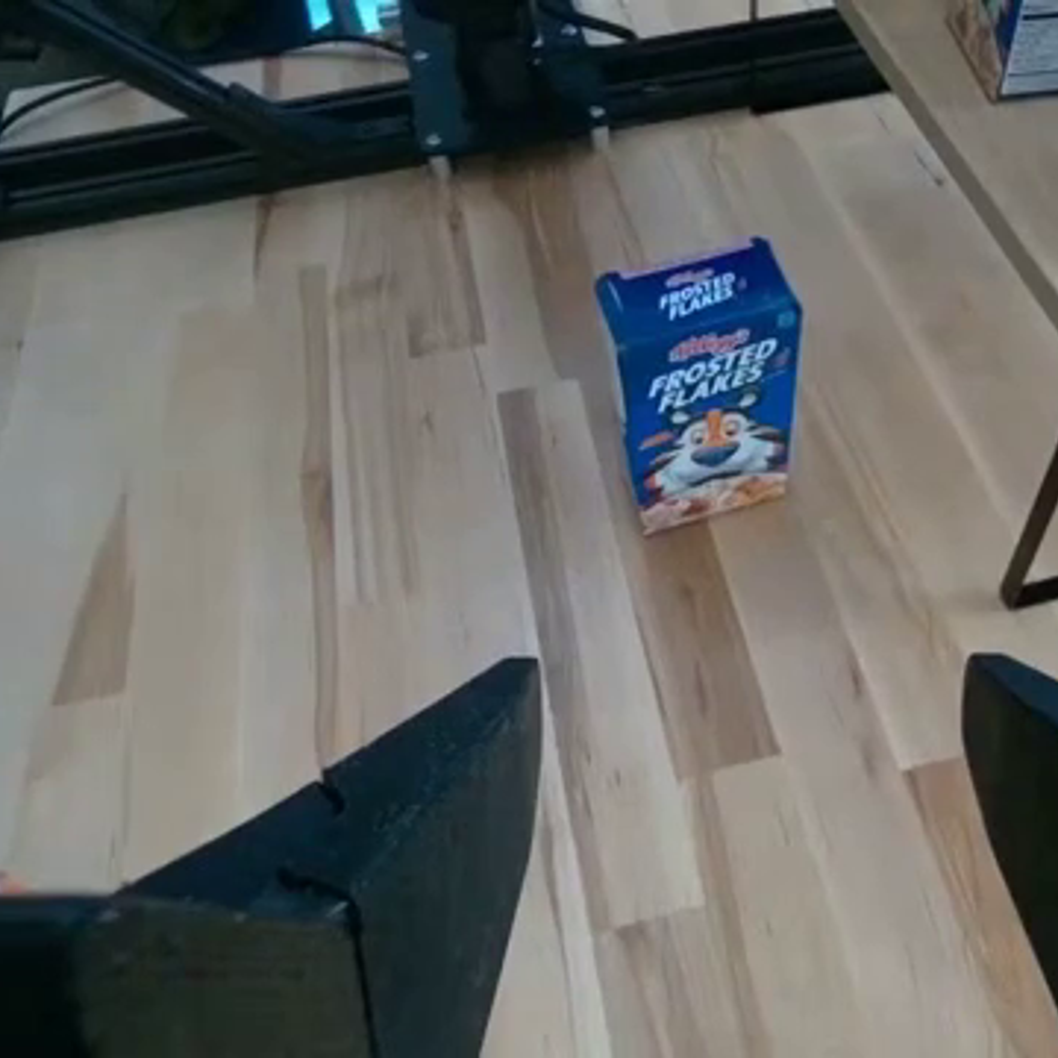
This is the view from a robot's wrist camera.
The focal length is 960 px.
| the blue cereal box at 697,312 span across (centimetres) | 7.3 |
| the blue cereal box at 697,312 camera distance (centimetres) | 35.9 |
